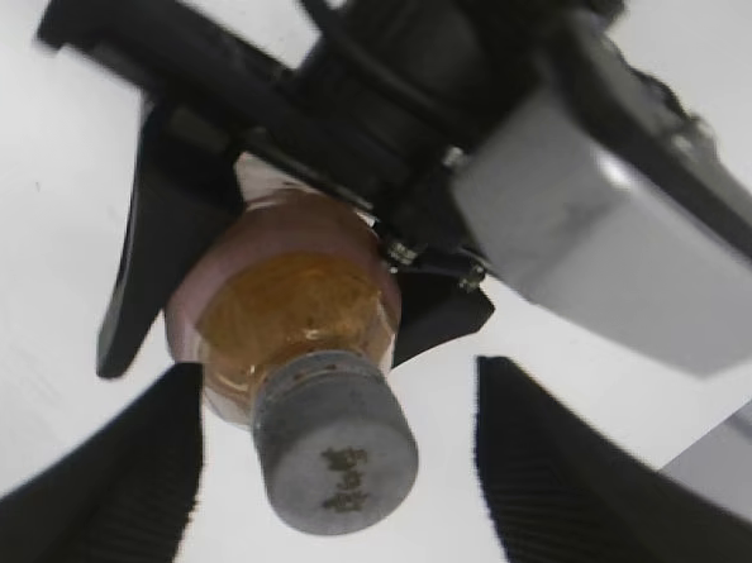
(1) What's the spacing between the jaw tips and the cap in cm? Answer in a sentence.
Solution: Measured from the fingertips, the cap is 1.5 cm away.
